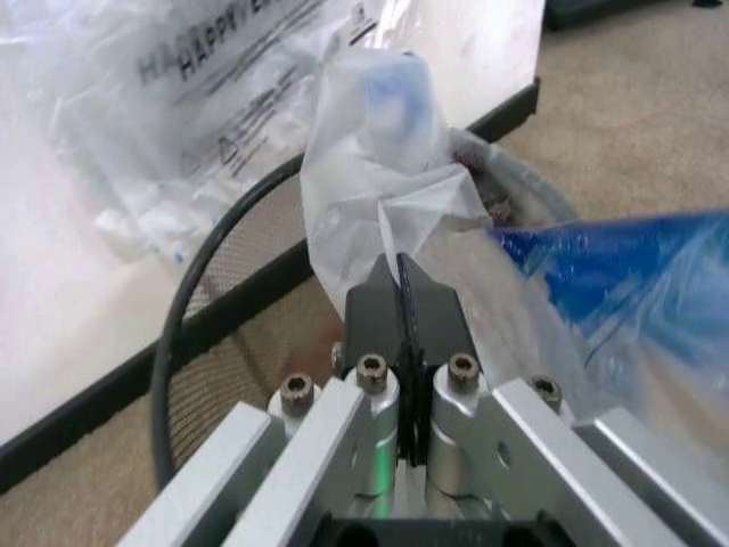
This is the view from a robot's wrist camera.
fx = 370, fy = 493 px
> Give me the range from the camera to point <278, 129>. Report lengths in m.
about 0.372 m
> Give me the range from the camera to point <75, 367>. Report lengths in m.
about 0.436 m
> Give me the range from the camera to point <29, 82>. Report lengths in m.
about 0.249 m
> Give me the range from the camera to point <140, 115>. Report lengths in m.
about 0.287 m
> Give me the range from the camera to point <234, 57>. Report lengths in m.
about 0.331 m
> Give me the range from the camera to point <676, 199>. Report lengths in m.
about 0.545 m
